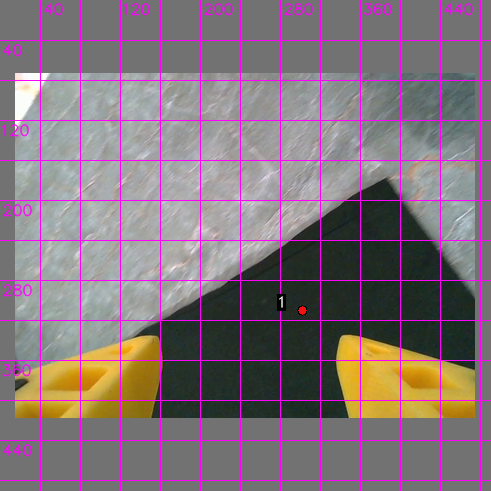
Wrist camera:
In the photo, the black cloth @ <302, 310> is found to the right of the gripper.
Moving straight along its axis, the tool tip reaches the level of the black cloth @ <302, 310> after three inches.
